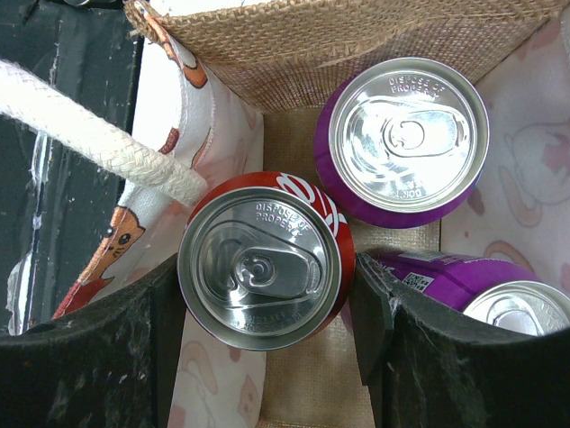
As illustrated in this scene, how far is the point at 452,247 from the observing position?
213 millimetres

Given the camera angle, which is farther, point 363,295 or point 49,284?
point 49,284

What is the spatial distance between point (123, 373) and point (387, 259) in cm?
14.0

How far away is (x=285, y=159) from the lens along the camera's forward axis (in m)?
0.24

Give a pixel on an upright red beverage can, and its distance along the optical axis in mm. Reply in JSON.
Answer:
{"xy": [262, 263], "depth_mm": 113}

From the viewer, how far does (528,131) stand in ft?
0.43

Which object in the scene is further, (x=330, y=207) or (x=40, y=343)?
(x=330, y=207)

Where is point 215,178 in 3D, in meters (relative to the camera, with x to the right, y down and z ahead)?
(-0.028, -0.014, 0.142)

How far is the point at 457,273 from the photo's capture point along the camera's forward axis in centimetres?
12.3

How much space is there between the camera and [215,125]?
135 millimetres

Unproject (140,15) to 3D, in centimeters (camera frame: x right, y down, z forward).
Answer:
(-4.0, -5.5, 9.9)

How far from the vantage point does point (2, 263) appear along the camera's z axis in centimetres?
26.8

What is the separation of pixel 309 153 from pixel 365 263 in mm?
124

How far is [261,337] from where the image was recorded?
113 mm

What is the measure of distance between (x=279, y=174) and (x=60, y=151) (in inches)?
8.82

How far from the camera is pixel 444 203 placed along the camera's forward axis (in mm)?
124

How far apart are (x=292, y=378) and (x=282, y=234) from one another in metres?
0.16
